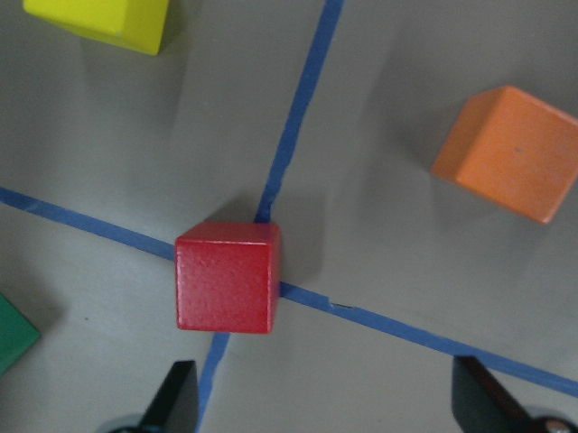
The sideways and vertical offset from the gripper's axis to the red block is 0.044 metres left and 0.030 metres up.
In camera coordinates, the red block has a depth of 0.206 metres.
